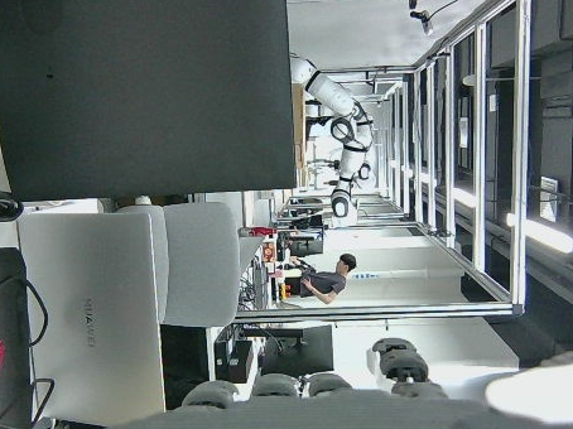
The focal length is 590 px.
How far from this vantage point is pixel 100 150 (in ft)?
2.319

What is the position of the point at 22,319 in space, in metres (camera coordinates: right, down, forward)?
(-0.333, 0.133, 0.732)

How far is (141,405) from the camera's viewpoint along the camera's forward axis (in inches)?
31.59

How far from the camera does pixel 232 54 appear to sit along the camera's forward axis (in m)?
0.672

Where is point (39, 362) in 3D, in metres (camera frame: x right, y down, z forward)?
(-0.340, 0.204, 0.797)

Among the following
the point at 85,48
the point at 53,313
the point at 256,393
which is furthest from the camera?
the point at 53,313

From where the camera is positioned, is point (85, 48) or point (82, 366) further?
point (82, 366)

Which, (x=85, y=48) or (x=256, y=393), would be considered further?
(x=85, y=48)

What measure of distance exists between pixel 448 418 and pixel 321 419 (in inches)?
0.90

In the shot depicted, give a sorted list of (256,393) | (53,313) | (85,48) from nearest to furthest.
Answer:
(256,393)
(85,48)
(53,313)

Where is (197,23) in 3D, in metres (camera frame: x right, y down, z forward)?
(-0.099, -0.212, 0.665)

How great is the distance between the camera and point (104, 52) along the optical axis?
67.6cm

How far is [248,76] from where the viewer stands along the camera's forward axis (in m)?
0.677

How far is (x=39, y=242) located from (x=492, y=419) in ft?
2.479

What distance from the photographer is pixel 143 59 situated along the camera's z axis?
67.6 cm

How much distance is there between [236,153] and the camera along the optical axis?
69.9 centimetres

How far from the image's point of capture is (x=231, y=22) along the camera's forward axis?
665 mm

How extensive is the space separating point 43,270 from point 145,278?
0.141m

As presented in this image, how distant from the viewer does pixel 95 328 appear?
78.1 cm

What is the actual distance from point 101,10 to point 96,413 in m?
0.529

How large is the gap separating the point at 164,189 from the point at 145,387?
0.924ft

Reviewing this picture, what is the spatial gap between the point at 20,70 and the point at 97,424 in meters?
0.483
